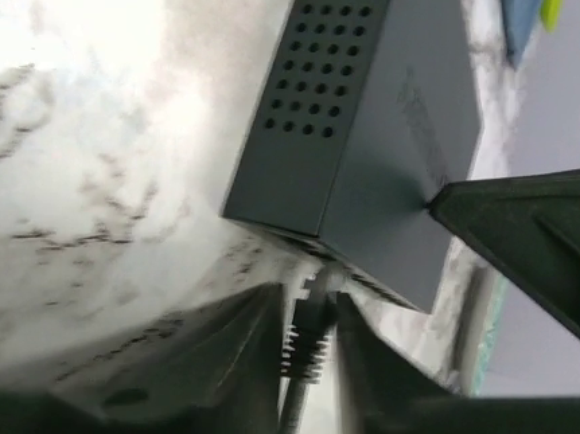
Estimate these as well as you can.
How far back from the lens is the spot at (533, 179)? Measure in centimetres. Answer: 18.8 centimetres
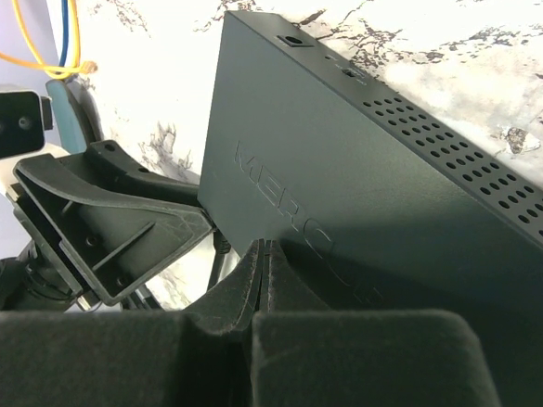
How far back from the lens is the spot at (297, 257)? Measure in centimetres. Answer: 14.0 centimetres
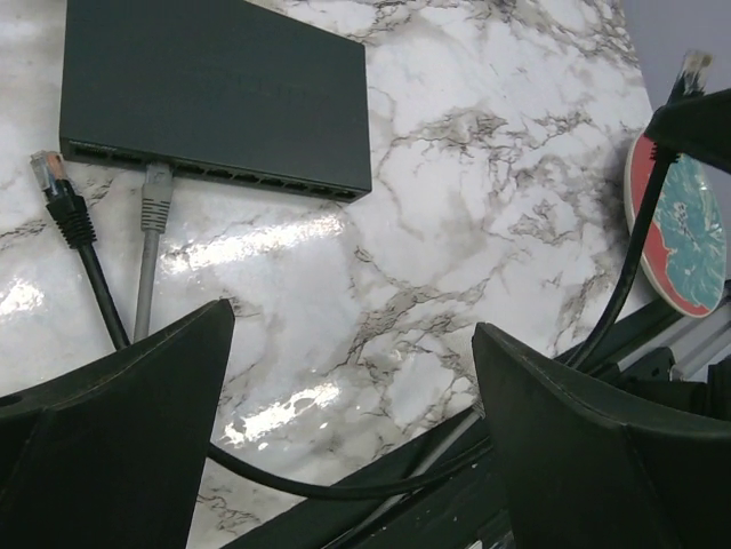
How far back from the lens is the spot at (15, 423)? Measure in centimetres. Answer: 6.4 centimetres
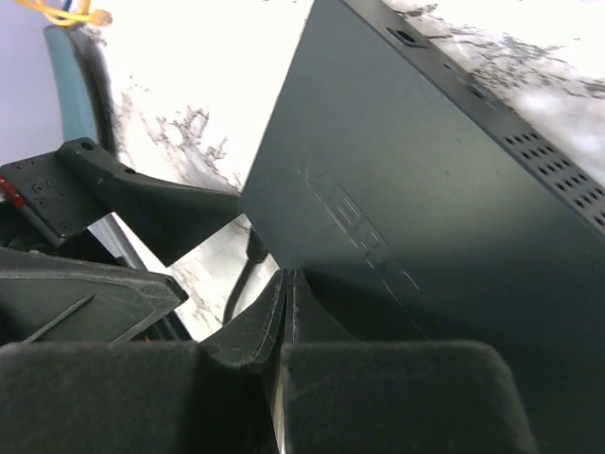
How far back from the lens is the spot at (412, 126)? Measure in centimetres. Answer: 9.7 centimetres
